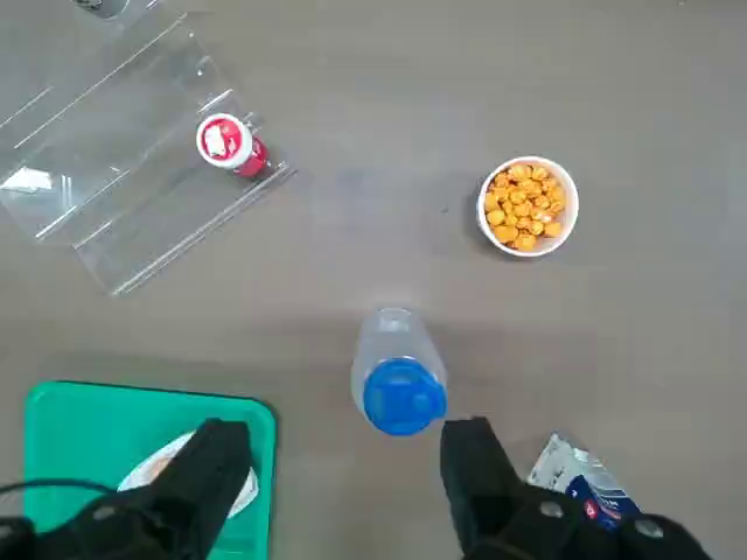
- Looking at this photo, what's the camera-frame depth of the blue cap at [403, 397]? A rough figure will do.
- 365 millimeters
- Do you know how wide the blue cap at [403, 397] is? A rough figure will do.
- 61 millimeters
